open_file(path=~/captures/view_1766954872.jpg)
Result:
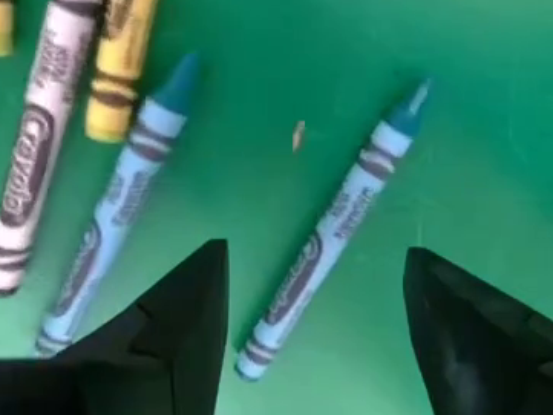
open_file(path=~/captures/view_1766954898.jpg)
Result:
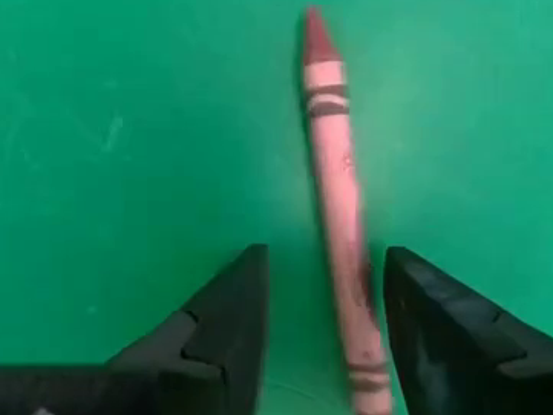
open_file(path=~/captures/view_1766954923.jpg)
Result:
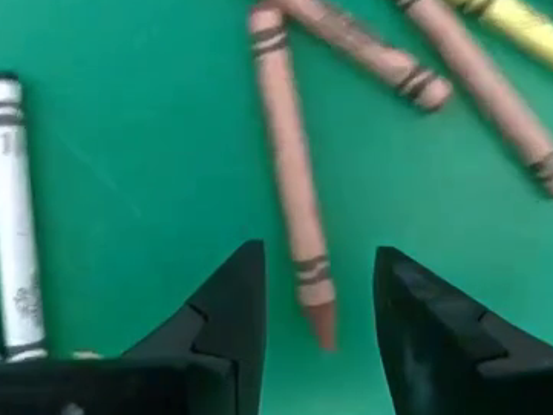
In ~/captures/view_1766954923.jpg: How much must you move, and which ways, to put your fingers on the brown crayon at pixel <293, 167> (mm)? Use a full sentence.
I can touch the brown crayon at pixel <293, 167> with my fingertips by moving 5mm left, 14mm up and 27mm forward.
